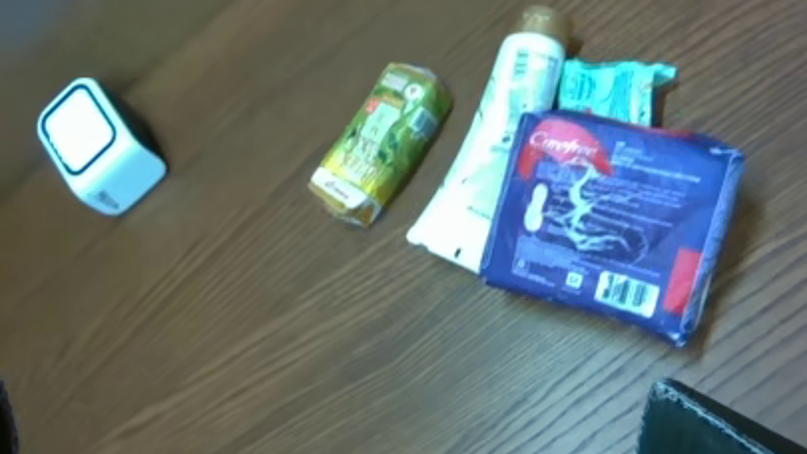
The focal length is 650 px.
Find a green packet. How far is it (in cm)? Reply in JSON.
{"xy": [604, 90], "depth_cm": 46.6}
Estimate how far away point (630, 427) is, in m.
0.41
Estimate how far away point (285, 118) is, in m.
0.65
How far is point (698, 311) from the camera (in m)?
0.37
